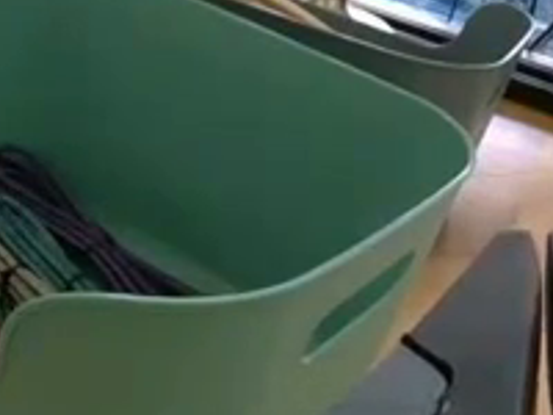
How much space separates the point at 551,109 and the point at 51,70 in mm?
459

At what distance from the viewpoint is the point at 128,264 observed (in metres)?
0.413

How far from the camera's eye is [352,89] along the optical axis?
13.67 inches

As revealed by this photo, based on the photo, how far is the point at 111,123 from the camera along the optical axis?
425 mm

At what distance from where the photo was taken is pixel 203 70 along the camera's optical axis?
0.388 m

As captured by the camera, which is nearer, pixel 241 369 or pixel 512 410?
pixel 512 410

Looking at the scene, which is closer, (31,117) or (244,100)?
(244,100)

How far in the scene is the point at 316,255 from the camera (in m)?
0.379

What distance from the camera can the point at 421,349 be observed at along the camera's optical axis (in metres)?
0.073

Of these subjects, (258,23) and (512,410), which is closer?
(512,410)

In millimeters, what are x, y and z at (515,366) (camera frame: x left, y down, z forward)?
(-19, 12, 69)

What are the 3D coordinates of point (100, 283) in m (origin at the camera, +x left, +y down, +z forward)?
(0.072, 0.031, 0.410)

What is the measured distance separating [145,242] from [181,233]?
20mm

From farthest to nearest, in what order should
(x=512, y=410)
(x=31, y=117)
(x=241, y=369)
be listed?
(x=31, y=117) > (x=241, y=369) > (x=512, y=410)

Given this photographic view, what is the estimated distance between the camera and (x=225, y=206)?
0.394m

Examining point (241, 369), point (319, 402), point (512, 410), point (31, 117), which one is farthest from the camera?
point (31, 117)

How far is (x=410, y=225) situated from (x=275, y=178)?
0.112 meters

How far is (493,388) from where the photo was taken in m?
0.066

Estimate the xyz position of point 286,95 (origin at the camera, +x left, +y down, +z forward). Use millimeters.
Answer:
(-5, -45, 362)

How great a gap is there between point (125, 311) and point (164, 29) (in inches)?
8.43

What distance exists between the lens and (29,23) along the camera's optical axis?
1.408 feet

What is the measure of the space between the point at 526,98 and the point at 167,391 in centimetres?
59.5

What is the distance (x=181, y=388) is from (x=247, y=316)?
0.95 inches
